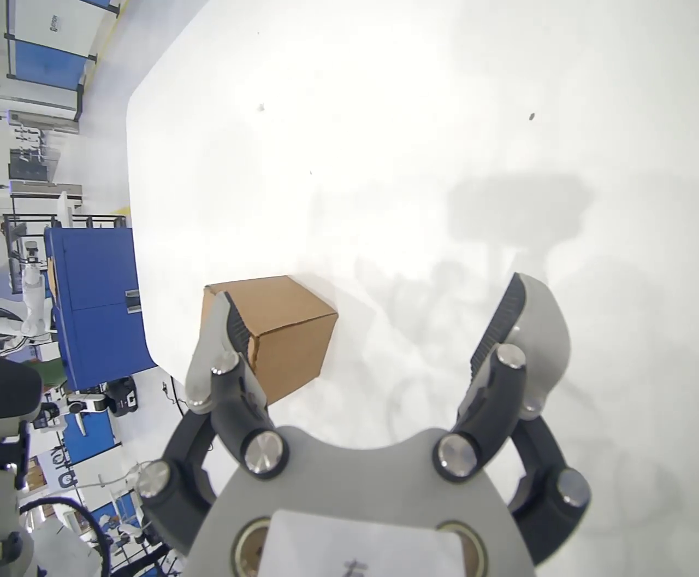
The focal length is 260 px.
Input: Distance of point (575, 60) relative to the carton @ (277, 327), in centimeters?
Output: Estimated: 22.9 centimeters.
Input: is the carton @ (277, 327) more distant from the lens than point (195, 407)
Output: Yes.
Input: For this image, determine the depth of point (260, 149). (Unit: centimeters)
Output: It's 27.7 centimeters away.
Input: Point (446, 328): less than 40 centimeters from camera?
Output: Yes.
